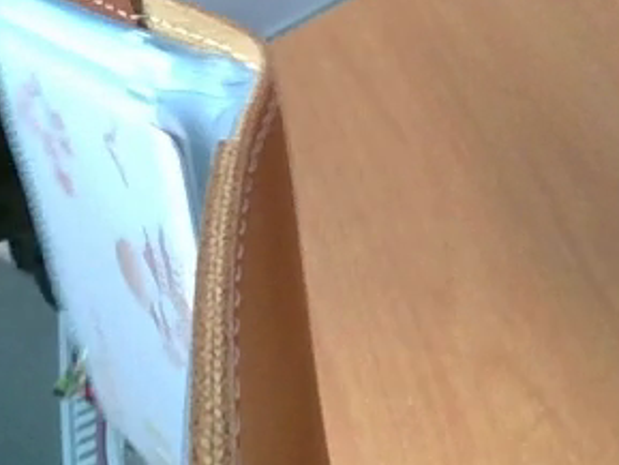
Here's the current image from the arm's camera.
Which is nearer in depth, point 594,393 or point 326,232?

point 594,393

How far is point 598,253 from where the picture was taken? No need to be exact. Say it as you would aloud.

forty-nine centimetres

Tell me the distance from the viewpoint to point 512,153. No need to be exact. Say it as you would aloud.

fifty-five centimetres

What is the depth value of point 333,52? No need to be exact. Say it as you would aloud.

sixty-eight centimetres

